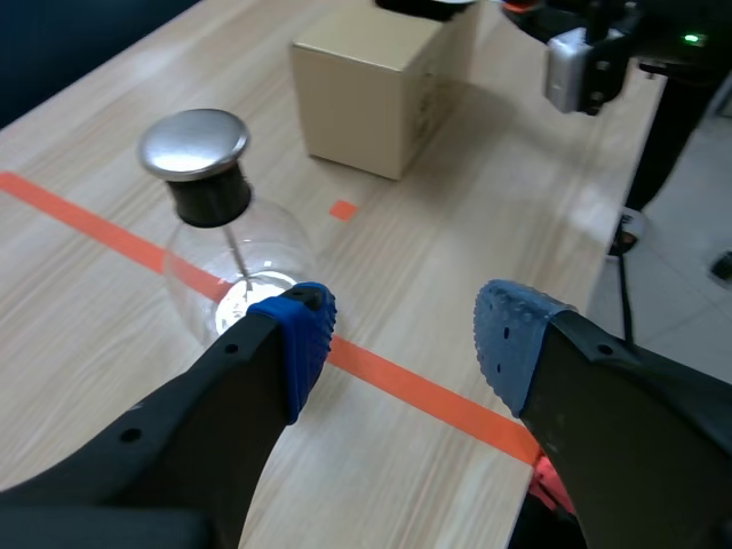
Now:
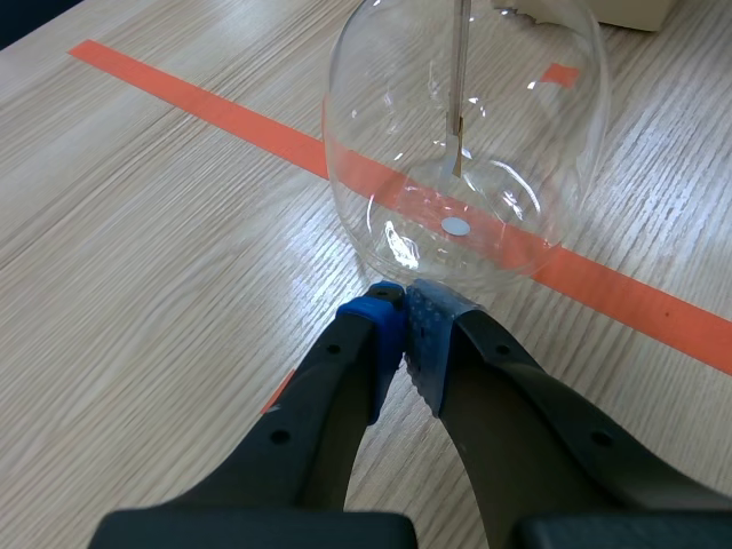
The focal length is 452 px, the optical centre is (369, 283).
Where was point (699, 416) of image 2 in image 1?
[375, 418]
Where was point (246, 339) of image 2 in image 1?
[133, 397]
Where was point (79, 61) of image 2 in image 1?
[1, 190]
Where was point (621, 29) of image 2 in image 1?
[379, 176]
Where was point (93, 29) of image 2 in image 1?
[9, 160]
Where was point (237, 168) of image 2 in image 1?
[127, 281]
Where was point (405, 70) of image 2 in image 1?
hidden
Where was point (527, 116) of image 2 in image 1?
[316, 240]
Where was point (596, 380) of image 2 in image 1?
[328, 404]
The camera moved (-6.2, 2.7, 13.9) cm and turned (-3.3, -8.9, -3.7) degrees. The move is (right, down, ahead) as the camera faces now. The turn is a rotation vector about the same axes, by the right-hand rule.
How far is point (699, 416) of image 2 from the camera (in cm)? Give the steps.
Same point in image 1: (375, 418)
Lens distortion: small
With the camera's turn undone = (375, 418) rotated by (3.3, 8.9, 3.7) degrees = (437, 394)
Parallax in x = 437 - 699 = -262 px
Pixels from centre = 437 - 369 = 68 px
Depth = (focal length * move right - pixels from centre * move ahead) / parallax = (452 * (-6.2) - 68 * 13.9) / (-262) = (-2802.4 - 945.2) / (-262) = -3747.6 / (-262) = 14.3 cm
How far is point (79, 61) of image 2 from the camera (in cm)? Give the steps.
Same point in image 1: (1, 190)
Lens distortion: small
With the camera's turn undone = (1, 190) rotated by (3.3, 8.9, 3.7) degrees = (108, 154)
Parallax in y = 154 - 61 = 93 px
Pixels from centre = 154 - 283 = -129 px
Depth = (focal length * move down - pixels from centre * move ahead) / parallax = (452 * 2.7 - (-129) * 13.9) / 93 = (1220.4 - (-1793.1)) / 93 = 3013.5 / 93 = 32.4 cm
